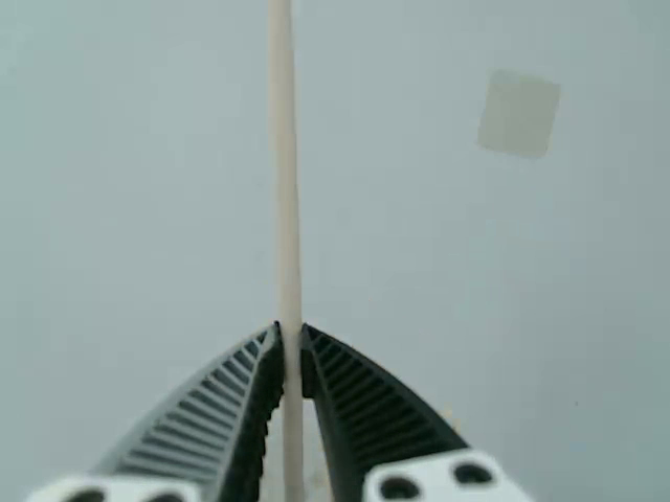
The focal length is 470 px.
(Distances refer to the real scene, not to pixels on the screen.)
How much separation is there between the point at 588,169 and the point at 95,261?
1.175ft

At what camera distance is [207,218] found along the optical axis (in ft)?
1.034

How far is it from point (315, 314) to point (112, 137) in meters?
0.177

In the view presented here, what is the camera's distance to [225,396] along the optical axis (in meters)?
0.093

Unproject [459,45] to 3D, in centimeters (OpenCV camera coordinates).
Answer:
(8.7, -14.4, 32.8)

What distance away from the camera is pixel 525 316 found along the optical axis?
1.230 feet

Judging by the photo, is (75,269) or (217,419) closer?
(217,419)

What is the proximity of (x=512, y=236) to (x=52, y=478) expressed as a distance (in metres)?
0.374

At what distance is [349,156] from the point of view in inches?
12.87

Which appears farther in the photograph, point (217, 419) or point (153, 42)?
point (153, 42)

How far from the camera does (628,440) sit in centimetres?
41.6

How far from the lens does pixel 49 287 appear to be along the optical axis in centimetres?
30.3

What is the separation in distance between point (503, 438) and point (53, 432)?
0.340m

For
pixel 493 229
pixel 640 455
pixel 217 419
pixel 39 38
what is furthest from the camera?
pixel 640 455

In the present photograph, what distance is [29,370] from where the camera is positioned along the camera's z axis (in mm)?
311

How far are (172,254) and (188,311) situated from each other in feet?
0.134

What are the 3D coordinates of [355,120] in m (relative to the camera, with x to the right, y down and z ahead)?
(0.015, -0.091, 0.324)

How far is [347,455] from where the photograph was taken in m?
0.083

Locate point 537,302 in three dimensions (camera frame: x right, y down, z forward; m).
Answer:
(0.161, 0.039, 0.374)

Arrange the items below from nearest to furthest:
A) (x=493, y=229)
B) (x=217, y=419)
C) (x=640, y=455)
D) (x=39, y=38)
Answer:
(x=217, y=419) → (x=39, y=38) → (x=493, y=229) → (x=640, y=455)

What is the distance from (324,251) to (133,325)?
13.8 centimetres

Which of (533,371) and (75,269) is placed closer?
(75,269)

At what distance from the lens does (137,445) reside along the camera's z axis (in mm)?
81
